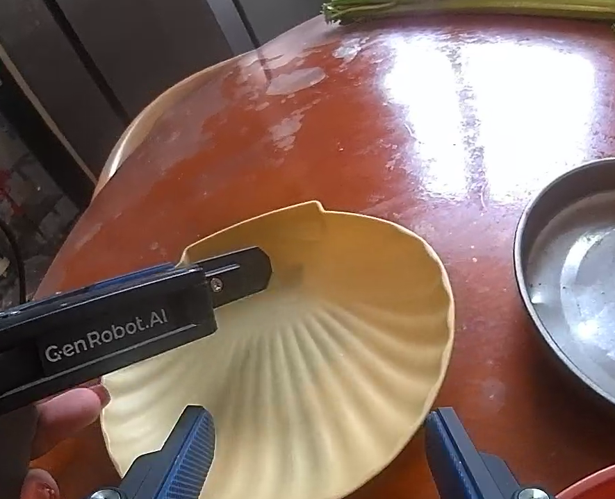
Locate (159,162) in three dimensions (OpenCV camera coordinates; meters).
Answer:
(-0.138, -0.084, 0.382)

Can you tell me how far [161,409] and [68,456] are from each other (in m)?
0.079

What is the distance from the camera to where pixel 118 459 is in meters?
0.142

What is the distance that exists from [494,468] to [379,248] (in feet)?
0.356

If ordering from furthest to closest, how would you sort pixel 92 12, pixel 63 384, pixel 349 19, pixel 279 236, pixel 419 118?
pixel 92 12 > pixel 349 19 > pixel 419 118 > pixel 279 236 > pixel 63 384

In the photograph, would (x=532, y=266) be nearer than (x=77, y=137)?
Yes

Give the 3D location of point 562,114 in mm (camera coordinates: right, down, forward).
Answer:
(165, -94, 237)

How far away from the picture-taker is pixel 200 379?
0.586 feet

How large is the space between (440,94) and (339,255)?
0.181 meters

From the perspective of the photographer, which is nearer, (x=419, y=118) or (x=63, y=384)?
(x=63, y=384)

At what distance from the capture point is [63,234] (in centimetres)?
158.5

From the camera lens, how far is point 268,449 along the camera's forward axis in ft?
0.470

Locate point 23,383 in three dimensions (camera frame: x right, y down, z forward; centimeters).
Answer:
(-6.7, 2.9, 8.1)

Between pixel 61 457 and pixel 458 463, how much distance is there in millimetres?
208

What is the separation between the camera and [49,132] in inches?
54.16

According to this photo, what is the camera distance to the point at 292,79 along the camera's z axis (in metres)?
0.409

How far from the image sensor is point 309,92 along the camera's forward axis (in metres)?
0.370

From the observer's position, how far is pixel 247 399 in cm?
16.4

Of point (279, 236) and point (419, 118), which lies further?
point (419, 118)

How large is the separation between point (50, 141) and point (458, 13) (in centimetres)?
153.7

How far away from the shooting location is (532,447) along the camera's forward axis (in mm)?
120

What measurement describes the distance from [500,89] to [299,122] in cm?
15.8

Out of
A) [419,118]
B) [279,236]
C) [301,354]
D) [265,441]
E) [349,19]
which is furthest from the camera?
[349,19]
